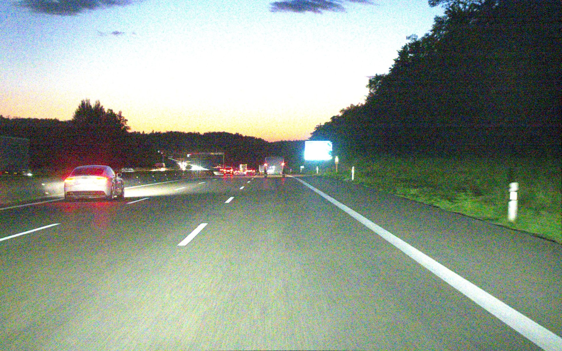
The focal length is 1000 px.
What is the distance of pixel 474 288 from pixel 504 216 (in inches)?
582

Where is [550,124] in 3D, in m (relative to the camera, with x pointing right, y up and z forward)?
(13.25, 2.33, 49.02)

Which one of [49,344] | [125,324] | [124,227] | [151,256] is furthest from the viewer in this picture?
[124,227]

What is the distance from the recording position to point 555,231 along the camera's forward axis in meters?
21.1

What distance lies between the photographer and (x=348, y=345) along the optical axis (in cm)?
839

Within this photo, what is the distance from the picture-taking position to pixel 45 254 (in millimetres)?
15946

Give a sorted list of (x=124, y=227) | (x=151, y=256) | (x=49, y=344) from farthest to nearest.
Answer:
(x=124, y=227) → (x=151, y=256) → (x=49, y=344)

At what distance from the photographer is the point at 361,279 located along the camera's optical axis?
1291cm

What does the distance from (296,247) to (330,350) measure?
9.23 meters

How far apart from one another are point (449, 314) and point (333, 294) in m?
1.64

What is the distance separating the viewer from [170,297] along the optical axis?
1106 centimetres

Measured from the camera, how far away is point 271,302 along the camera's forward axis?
35.4 feet

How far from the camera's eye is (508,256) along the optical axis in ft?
53.0

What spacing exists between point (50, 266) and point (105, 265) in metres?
0.77

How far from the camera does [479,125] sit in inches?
2778

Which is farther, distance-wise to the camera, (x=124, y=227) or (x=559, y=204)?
(x=559, y=204)

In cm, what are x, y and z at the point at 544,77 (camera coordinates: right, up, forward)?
(1347, 477, 5097)

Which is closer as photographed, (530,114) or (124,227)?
(124,227)

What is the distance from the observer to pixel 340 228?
22.2 m

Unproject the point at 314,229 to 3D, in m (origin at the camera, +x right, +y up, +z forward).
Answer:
(0.76, -1.24, 21.71)

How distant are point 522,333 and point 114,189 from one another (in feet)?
95.7

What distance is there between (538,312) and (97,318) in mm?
4435

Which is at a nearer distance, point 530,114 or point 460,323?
point 460,323
